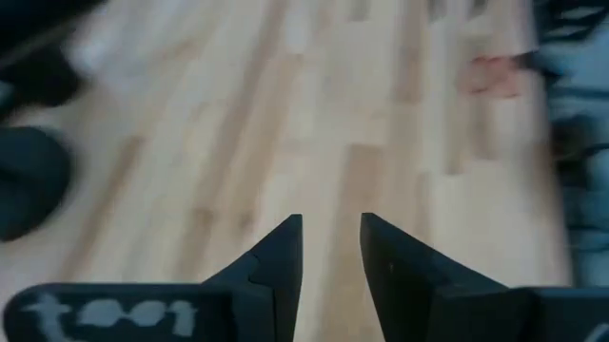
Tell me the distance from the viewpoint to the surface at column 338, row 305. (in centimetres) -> 30.4 centimetres.
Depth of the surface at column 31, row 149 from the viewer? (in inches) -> 15.2 inches.
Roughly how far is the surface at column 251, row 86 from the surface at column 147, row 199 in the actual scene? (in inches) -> 8.0 inches.
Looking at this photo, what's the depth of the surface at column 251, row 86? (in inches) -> 17.2 inches.
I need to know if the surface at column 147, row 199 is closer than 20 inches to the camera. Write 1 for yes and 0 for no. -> 1
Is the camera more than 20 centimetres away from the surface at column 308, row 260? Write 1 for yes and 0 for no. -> 1
